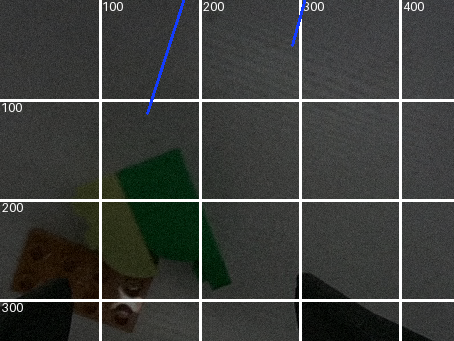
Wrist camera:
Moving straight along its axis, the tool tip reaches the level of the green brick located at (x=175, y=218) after 5 centimeters.
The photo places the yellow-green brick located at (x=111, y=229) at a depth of 19 centimeters.
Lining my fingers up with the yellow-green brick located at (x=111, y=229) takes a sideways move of 3 centimeters to the left.
